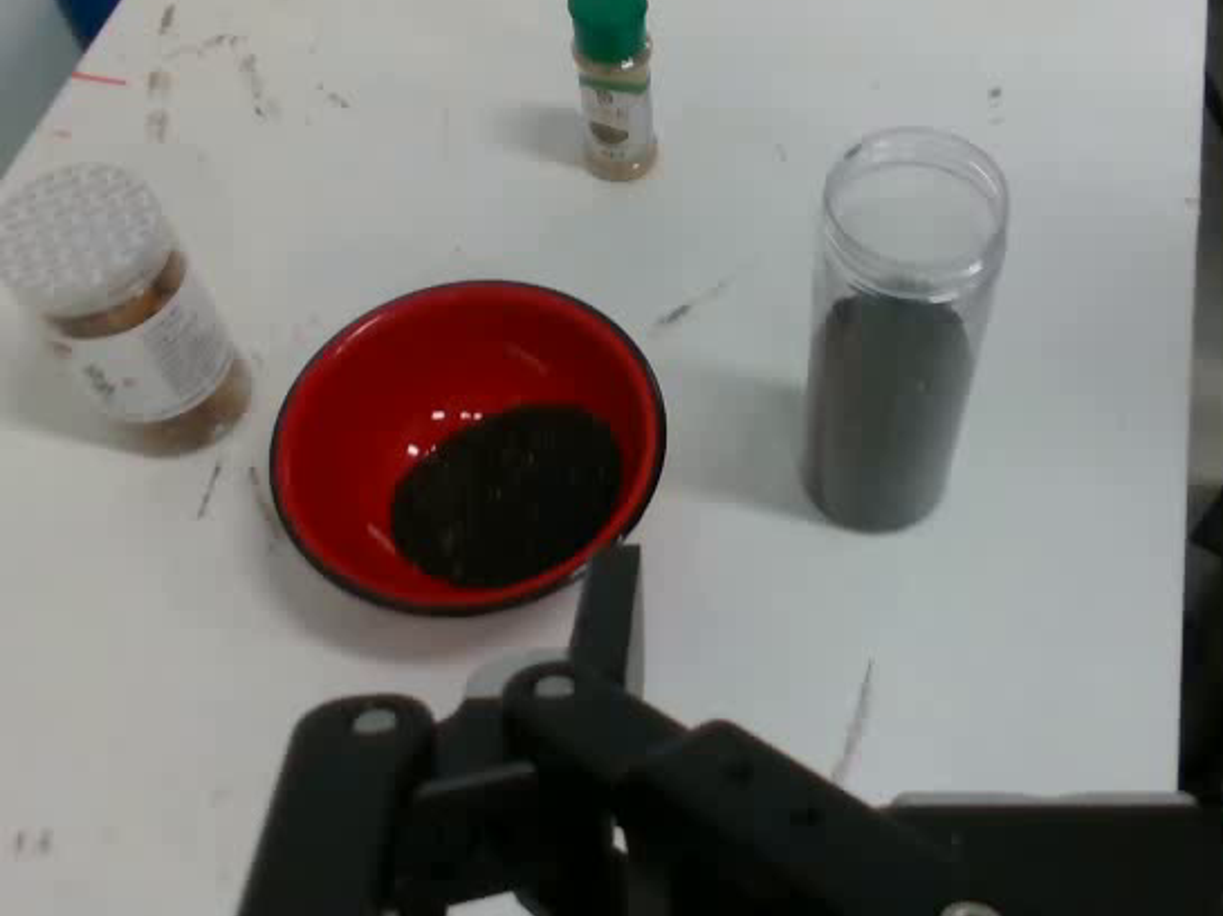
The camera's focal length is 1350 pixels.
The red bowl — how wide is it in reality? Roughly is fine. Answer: 16 centimetres
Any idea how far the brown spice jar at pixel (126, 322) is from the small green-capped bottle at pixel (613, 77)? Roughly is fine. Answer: 24 centimetres
